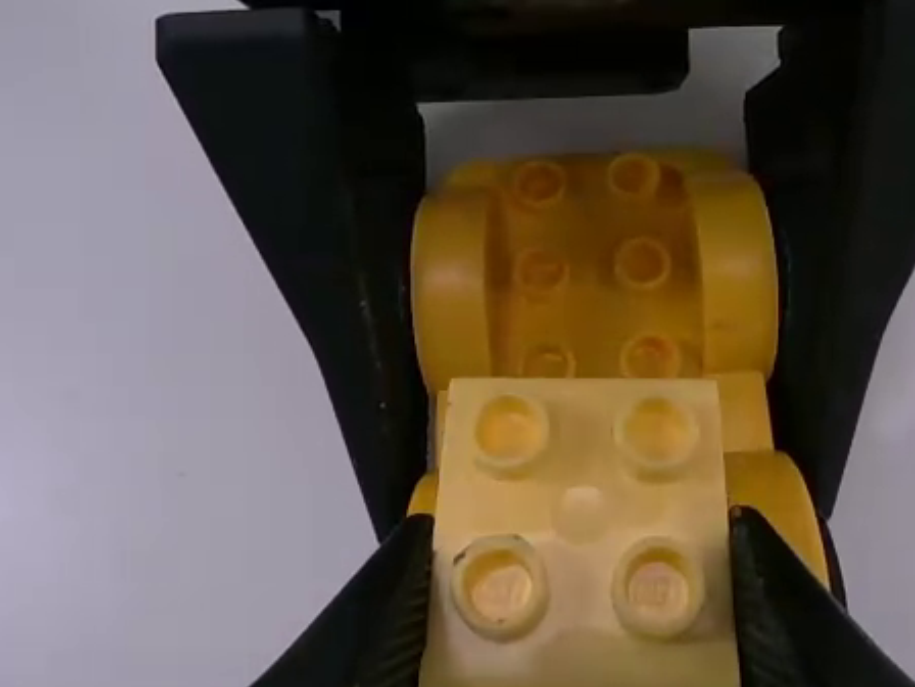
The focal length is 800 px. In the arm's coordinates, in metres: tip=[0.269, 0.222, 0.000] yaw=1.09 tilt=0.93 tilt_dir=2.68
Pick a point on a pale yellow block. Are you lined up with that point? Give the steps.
Pale yellow block: at (581, 665)
Going straight down, the gripper lands at: (578, 558)
Offset right in the image ≈ 0.000 m
Offset up in the image ≈ -0.011 m
Image right, in the arm's axes = (cos(yaw), sin(yaw)) = (cos(1.09), sin(1.09)) = (0.462, 0.887)
Image up, in the arm's axes = (-sin(yaw), cos(yaw)) = (-0.887, 0.462)
Move = offset right × image right + offset up × image up = 0.000 × (0.462, 0.887) + (-0.011) × (-0.887, 0.462) = (0.010, -0.005) m
Goal = tip + move = (0.269, 0.222) + (0.010, -0.005) = (0.279, 0.217) m
Distance to move = √(0.010² + (-0.005)²) = 0.011 m
Lined up (within 0.02 m)? 0.011 < 0.02, so yes
